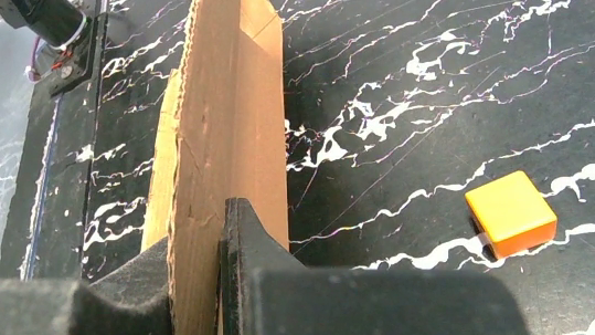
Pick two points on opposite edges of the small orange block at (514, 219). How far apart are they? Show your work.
Actual span: about 3.8 cm
Edge pixels: (498, 179), (527, 249)
Span in the image = sqrt((527 - 498)^2 + (249 - 179)^2) = 76 px
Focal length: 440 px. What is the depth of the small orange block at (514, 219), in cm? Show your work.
Distance = focal length * actual span / span in the image = 440 * 3.8 / 76 = 22.0 cm
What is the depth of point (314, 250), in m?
0.28
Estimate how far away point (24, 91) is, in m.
0.62
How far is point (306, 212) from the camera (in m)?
0.29
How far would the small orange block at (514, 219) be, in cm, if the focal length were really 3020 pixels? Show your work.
Distance = focal length * actual span / span in the image = 3020 * 3.8 / 76 = 151.0 cm
